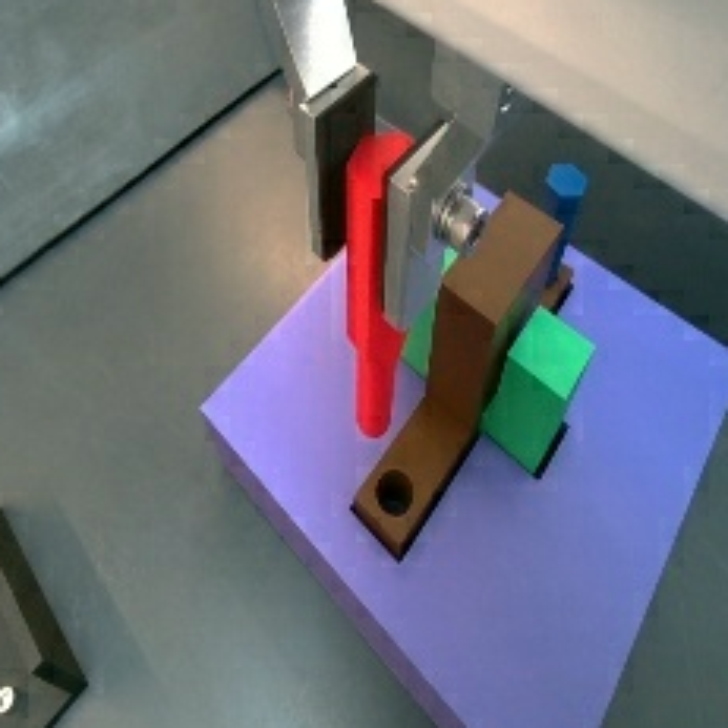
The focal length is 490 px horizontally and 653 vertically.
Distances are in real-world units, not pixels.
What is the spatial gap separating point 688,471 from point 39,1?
560 millimetres

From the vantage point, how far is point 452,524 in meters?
0.25

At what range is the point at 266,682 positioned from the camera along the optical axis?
27.0 centimetres

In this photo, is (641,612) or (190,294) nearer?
(641,612)

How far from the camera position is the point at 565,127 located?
0.39 meters

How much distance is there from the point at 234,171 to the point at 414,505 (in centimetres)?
32.4

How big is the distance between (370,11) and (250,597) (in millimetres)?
399

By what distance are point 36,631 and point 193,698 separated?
3.34 inches

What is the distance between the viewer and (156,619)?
285mm

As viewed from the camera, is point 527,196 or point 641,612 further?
point 527,196

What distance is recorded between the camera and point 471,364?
23.4 cm

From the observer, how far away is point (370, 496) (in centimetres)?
25.0

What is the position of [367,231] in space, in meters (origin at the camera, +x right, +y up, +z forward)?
(0.001, 0.028, 0.138)

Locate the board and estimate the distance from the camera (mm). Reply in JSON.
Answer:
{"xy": [553, 609], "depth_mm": 235}

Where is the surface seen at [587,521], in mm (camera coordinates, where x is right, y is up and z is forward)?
(114, -60, 254)

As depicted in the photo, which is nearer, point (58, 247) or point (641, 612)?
point (641, 612)

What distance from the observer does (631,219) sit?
37.7 cm

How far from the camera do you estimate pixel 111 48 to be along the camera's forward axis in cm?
44.7
